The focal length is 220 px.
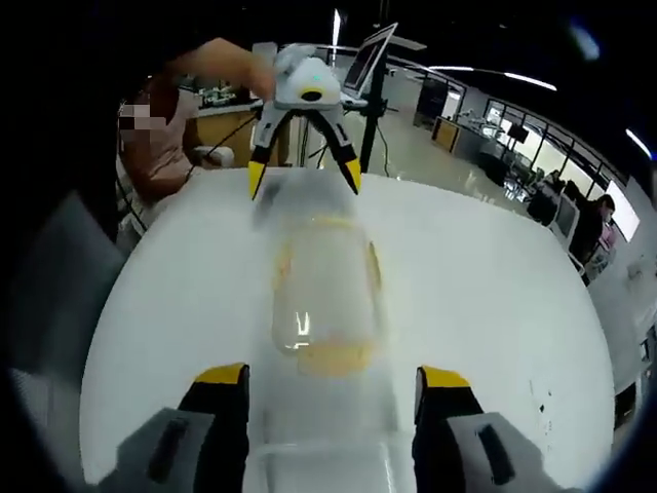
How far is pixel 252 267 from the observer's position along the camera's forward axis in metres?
0.240

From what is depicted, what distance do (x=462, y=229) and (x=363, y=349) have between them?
0.313m

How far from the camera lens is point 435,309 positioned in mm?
228

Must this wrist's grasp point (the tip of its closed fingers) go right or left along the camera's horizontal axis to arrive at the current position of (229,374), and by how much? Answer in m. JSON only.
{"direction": "left", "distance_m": 0.060}

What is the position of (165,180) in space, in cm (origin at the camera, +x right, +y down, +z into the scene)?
(-57.0, -28.8, 55.5)

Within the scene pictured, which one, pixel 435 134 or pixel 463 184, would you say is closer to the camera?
pixel 463 184

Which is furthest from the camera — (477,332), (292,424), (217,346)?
(477,332)

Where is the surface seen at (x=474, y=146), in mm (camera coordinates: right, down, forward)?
(2831, -2274, 3072)

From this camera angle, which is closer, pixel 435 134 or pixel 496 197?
pixel 496 197

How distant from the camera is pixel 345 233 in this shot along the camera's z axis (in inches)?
11.63

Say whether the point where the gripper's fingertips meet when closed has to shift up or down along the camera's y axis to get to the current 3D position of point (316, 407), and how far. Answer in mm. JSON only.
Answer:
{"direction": "down", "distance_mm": 64}

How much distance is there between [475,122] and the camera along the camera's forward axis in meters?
3.006

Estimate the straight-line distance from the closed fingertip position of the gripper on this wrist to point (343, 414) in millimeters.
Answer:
73

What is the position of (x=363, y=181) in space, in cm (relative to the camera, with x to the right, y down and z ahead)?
(7.1, -16.8, 42.1)

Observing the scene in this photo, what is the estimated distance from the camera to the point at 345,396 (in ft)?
0.521

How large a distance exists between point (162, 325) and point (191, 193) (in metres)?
0.271

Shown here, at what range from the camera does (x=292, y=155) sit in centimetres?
230.7

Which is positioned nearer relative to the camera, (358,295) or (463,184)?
(358,295)

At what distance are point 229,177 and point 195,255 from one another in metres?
0.222

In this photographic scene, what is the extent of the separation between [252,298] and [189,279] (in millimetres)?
86

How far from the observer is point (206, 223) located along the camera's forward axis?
0.284 metres

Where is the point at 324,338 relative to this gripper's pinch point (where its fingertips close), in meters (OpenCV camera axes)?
(-0.016, 0.015, 0.066)

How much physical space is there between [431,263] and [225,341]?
0.271m

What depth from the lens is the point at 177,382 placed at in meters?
0.139

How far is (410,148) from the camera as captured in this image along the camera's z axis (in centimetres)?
306.2

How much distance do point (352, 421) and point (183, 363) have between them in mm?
161

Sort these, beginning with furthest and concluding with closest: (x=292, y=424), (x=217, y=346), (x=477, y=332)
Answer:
1. (x=477, y=332)
2. (x=217, y=346)
3. (x=292, y=424)
